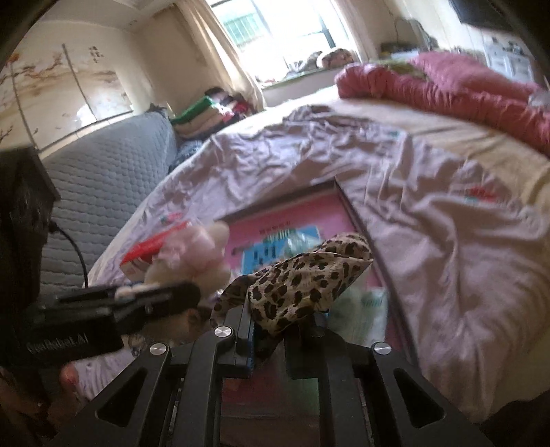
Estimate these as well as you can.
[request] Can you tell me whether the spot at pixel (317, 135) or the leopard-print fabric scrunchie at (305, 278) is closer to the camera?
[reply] The leopard-print fabric scrunchie at (305, 278), I think.
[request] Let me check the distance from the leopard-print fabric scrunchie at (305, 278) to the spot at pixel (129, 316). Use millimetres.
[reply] Somewhere around 84 mm.
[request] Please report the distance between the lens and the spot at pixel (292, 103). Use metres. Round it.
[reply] Its depth is about 1.41 m.
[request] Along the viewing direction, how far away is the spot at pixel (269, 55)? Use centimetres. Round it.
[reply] Close to 246 cm.
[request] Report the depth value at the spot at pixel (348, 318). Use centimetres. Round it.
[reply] Around 15 cm.
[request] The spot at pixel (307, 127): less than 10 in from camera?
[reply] Nope
